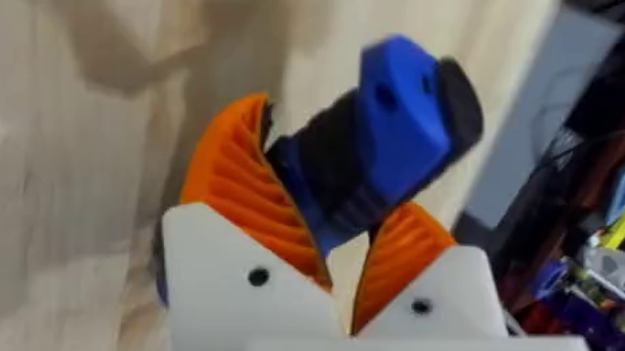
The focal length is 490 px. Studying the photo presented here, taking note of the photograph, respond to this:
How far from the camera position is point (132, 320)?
0.304m

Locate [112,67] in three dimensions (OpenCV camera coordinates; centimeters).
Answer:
(-8.2, -4.4, 20.7)

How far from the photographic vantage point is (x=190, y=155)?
0.255 meters

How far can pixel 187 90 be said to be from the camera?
0.233 meters

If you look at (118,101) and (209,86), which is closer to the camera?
(118,101)

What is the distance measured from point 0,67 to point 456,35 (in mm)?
262

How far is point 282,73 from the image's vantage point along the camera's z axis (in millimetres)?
260

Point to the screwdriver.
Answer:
(379, 135)

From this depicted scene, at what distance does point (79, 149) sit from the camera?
0.721ft

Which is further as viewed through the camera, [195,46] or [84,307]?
[84,307]

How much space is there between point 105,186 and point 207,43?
8.2 centimetres

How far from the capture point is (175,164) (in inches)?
9.99

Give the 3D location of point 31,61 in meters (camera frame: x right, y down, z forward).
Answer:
(-0.103, -0.043, 0.189)

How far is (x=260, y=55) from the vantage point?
0.245 meters

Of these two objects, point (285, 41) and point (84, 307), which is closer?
point (285, 41)

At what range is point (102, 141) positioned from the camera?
22.4 centimetres

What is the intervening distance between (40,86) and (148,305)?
155 millimetres

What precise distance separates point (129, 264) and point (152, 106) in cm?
9.5
